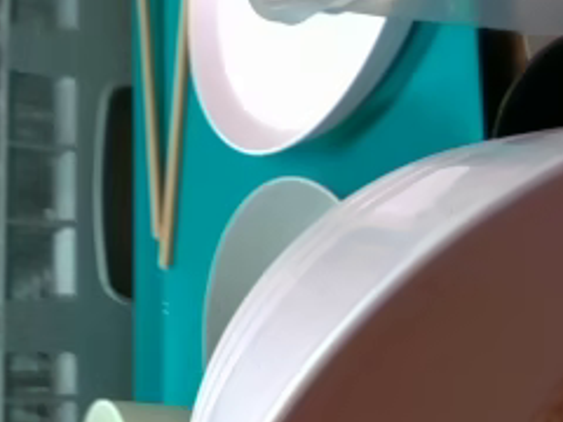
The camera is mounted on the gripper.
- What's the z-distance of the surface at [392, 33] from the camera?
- 28.7 cm
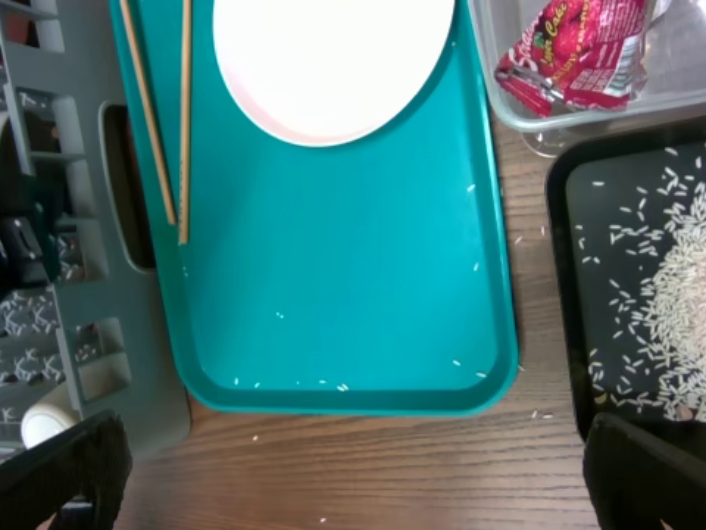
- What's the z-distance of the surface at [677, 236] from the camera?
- 27.5 cm
